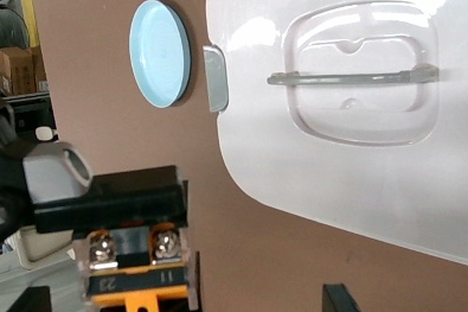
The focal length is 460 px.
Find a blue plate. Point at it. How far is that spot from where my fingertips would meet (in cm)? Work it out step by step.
Where the fingertips would meet: pixel (187, 293), depth ≈ 16.4 cm
Blue plate: pixel (160, 48), depth ≈ 79.9 cm
Forward = object depth − fingertip depth = 79.9 − 16.4 = 63.5 cm
Right of the fingertips ≈ -8.8 cm
Down from the fingertips ≈ -19.6 cm
Straight-line distance = √(forward² + right² + down²) = √(63.5² + (-8.8)² + (-19.6)²) = 67.0 cm
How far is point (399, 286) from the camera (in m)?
0.505
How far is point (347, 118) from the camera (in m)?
0.335
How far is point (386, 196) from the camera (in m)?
0.321
